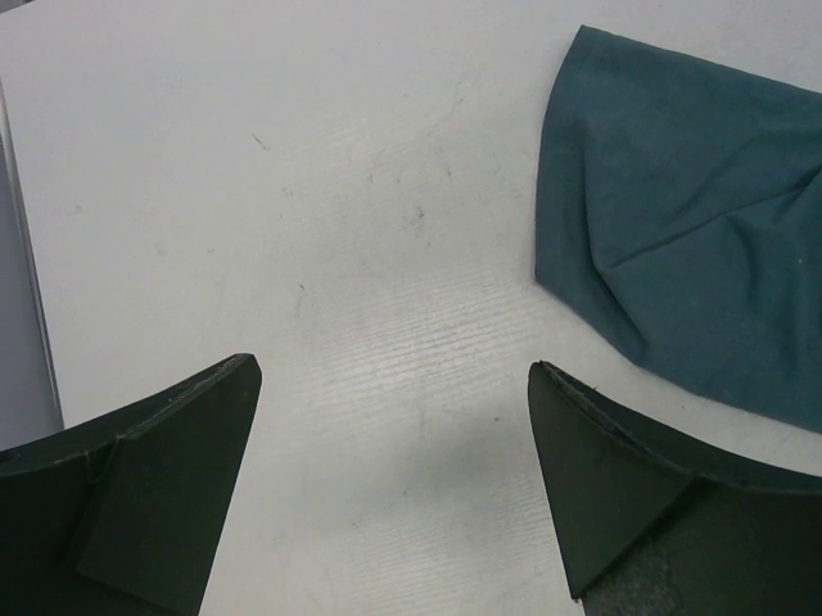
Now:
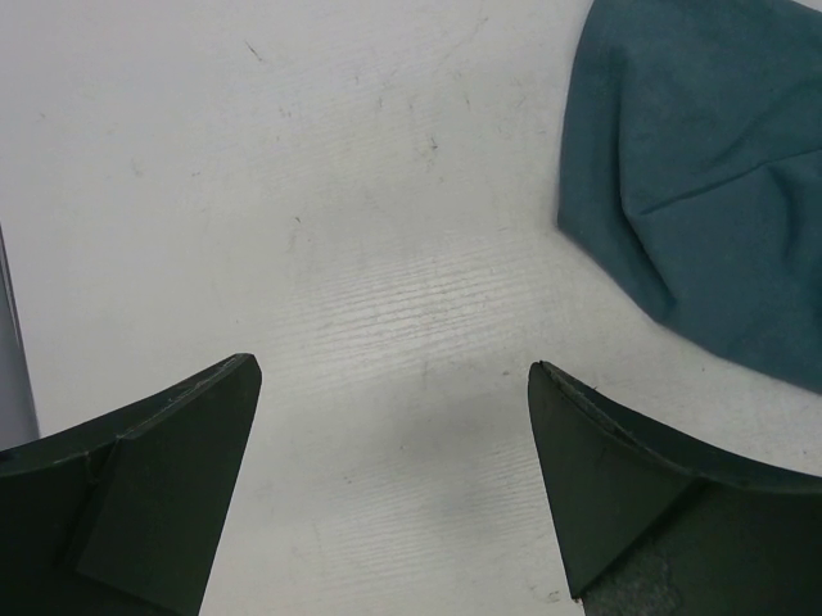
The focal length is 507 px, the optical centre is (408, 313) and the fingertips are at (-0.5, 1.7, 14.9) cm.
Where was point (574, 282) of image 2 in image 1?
[556, 332]
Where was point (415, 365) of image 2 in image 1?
[413, 415]
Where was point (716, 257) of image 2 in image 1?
[683, 302]
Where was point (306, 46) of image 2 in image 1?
[304, 134]
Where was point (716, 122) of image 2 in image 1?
[674, 179]
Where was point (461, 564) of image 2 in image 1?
[466, 603]
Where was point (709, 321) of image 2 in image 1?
[683, 361]
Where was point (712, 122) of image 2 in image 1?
[670, 180]
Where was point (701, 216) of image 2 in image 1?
[667, 265]
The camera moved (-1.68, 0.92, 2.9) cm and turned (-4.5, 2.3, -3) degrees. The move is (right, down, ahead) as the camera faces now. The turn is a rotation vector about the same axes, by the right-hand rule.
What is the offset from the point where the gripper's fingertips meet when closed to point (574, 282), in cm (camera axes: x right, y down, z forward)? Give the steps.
Same point in image 1: (556, 332)
Lens distortion: small
Without the rotation = (556, 332) rotated by (4.5, -2.3, 3) degrees = (534, 299)
Disparity in x = 534 - 574 = -40 px
Pixels from centre = 534 - 408 = 126 px
Depth = (focal length * move right - pixels from centre * move ahead) / disparity = (507 * (-1.68) - 126 * 2.9) / (-40) = (-851.76 - 365.4) / (-40) = -1217.16 / (-40) = 30.4 cm
Right of the camera = (x - centre x) * depth / focal length = (574 - 408) * 30.4 / 507 = 10.0 cm
Down from the camera = (y - centre y) * depth / focal length = (282 - 313) * 30.4 / 507 = -1.9 cm
Offset = (right, down, depth) - fingertips = (10.0, -1.9, 30.4) - (-0.5, 1.7, 14.9) = (10.5, -3.6, 15.5) cm
Would the fingertips close on that exact spot? no
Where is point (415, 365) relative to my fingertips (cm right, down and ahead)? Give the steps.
Same point in image 1: (413, 415)
Lens distortion: small
Without the rotation = (413, 415) rotated by (4.5, -2.3, 3) degrees = (388, 374)
Disparity in x = 388 - 415 = -27 px
Pixels from centre = 388 - 408 = -20 px
Depth = (focal length * move right - pixels from centre * move ahead) / disparity = (507 * (-1.68) - (-20) * 2.9) / (-27) = (-851.76 - (-58)) / (-27) = -793.76 / (-27) = 29.4 cm
Right of the camera = (x - centre x) * depth / focal length = (415 - 408) * 29.4 / 507 = 0.4 cm
Down from the camera = (y - centre y) * depth / focal length = (365 - 313) * 29.4 / 507 = 3.0 cm
Offset = (right, down, depth) - fingertips = (0.4, 3.0, 29.4) - (-0.5, 1.7, 14.9) = (0.9, 1.3, 14.5) cm
Would the fingertips close on that exact spot? no
